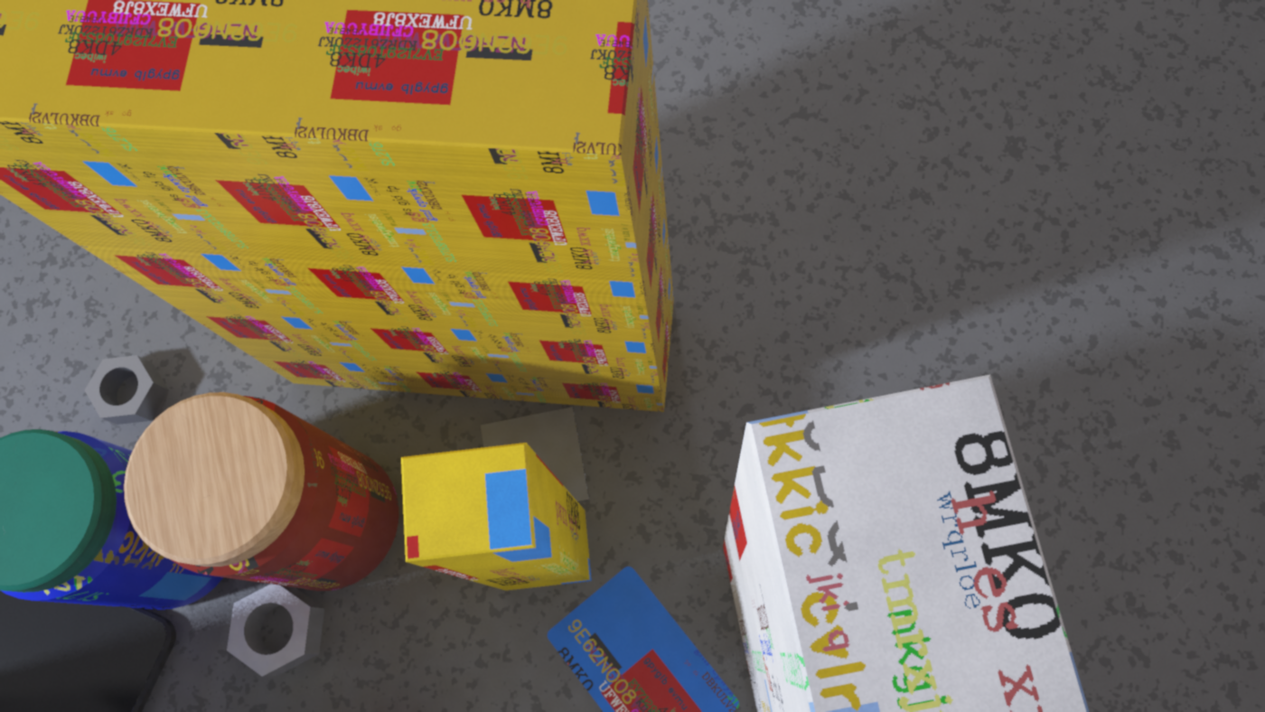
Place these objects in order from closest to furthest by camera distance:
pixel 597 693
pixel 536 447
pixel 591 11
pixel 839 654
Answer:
pixel 839 654, pixel 591 11, pixel 597 693, pixel 536 447

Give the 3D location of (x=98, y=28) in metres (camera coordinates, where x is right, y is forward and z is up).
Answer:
(-0.142, 0.278, 0.087)

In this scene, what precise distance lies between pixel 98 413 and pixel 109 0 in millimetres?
323

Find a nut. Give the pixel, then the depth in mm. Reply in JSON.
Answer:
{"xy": [251, 624], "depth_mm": 513}

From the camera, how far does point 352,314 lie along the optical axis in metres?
0.419

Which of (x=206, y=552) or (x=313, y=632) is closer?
(x=206, y=552)

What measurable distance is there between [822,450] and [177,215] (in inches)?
8.66

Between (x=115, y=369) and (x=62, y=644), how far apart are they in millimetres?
141

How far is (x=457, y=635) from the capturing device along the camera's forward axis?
517 millimetres

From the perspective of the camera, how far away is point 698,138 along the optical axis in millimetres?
582

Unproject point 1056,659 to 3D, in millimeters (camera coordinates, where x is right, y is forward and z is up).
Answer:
(88, 215, -63)

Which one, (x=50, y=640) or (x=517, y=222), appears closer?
(x=517, y=222)

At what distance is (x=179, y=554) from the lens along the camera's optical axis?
393 mm

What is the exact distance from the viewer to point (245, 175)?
29.3 centimetres

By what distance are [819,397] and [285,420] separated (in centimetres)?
26.4

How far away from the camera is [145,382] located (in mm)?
546

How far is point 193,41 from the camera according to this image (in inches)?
10.82

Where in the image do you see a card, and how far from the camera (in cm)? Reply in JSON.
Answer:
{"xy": [637, 653], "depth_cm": 50.9}

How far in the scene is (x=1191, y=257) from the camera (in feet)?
1.788
